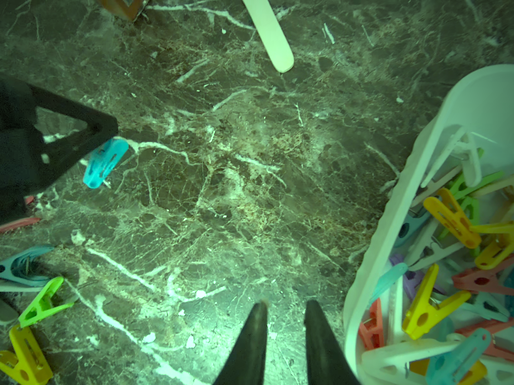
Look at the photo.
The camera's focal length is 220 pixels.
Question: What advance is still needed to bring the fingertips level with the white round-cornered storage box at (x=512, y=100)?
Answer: Around 4.7 in

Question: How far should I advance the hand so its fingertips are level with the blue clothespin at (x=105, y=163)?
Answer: Around 5.2 in

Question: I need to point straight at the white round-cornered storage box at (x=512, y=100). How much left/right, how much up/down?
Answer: 6.9 in right / 2.9 in up

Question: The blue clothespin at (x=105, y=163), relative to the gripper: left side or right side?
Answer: Left

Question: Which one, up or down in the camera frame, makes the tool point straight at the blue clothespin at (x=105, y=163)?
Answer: Up

